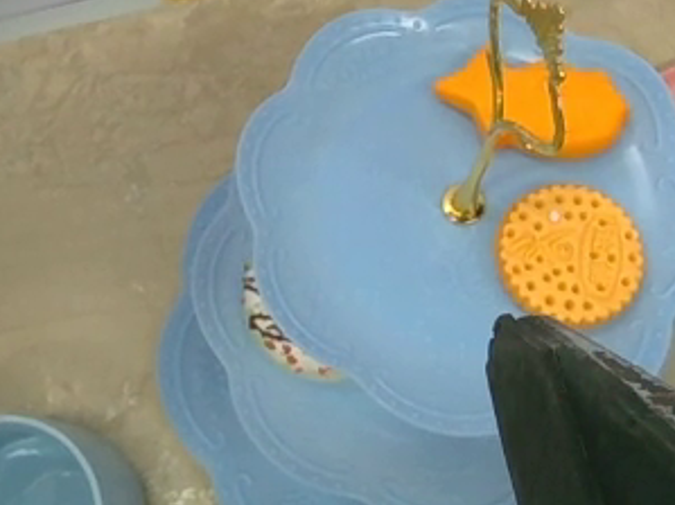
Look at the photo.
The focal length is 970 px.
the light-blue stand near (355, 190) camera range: 12.9 in
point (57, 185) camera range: 21.5 in
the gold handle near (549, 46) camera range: 9.0 in
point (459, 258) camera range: 12.8 in
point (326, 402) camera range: 15.7 in
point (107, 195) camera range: 21.5 in
